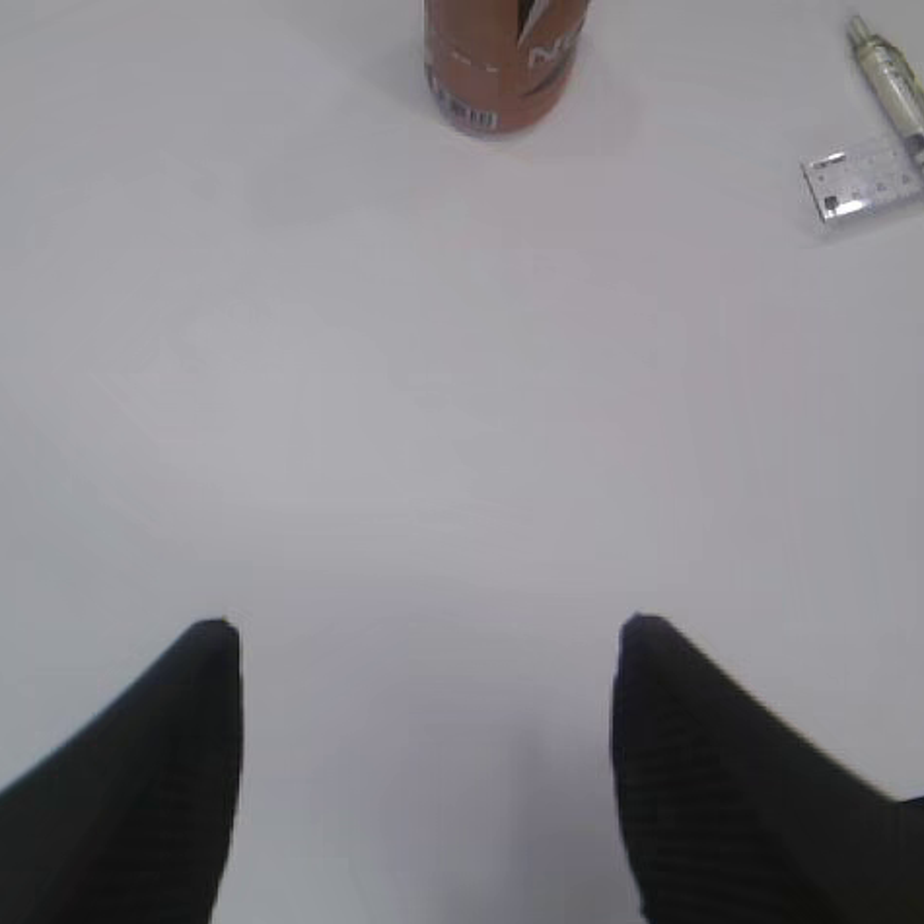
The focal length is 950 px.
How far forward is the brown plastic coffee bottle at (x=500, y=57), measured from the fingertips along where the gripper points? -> In the gripper's forward direction, the gap from the tips to the brown plastic coffee bottle at (x=500, y=57) measures 24.3 centimetres.
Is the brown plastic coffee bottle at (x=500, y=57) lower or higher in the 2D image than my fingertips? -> In the 2D image, the brown plastic coffee bottle at (x=500, y=57) appears higher than the fingertips.
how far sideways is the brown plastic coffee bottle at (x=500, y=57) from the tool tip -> Laterally, the brown plastic coffee bottle at (x=500, y=57) lies away from the gripper tips by 2.6 centimetres right.
